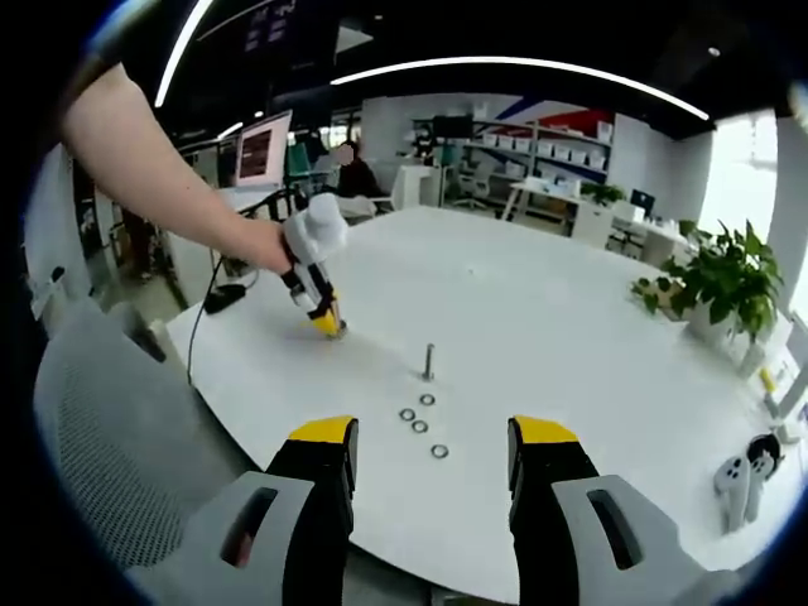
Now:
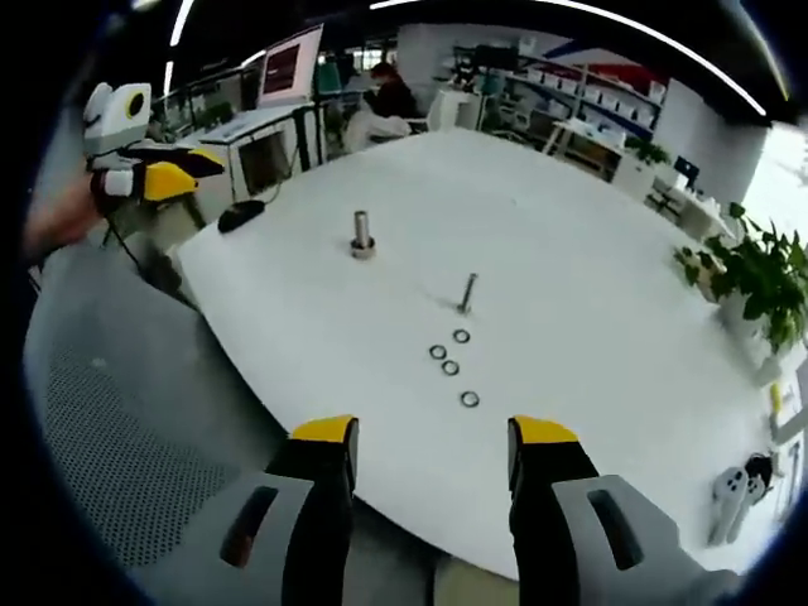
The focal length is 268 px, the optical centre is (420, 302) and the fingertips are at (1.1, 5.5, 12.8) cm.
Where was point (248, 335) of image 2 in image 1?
[239, 407]
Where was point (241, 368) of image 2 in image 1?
[235, 435]
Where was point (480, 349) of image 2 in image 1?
[446, 407]
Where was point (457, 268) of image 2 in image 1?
[420, 340]
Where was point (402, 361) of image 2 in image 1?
[375, 426]
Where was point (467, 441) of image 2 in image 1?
[441, 487]
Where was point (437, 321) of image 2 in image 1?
[405, 388]
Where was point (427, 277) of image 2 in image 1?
[395, 348]
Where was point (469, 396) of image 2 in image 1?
[438, 449]
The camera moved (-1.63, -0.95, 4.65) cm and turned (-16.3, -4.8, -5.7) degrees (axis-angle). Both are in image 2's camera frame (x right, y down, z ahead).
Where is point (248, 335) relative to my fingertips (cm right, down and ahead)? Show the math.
Match in image 1: (239, 407)
Lens distortion: too large to triangulate
Depth ~ 27.7 cm
Right of the camera ~ -21.1 cm
Down from the camera ~ 4.0 cm
From the fingertips = (right, down, depth) - fingertips = (-21.1, 4.0, 27.7) - (1.1, 5.5, 12.8) = (-22.2, -1.5, 14.9) cm
Would the fingertips close on that exact spot? no
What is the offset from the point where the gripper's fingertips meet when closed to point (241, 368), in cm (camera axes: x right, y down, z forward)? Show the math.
Match in image 1: (235, 435)
Lens distortion: too large to triangulate
Depth ~ 24.7 cm
Right of the camera ~ -20.2 cm
Down from the camera ~ 7.4 cm
From the fingertips = (right, down, depth) - fingertips = (-20.2, 7.4, 24.7) - (1.1, 5.5, 12.8) = (-21.3, 1.9, 11.9) cm
Would the fingertips close on that exact spot? no
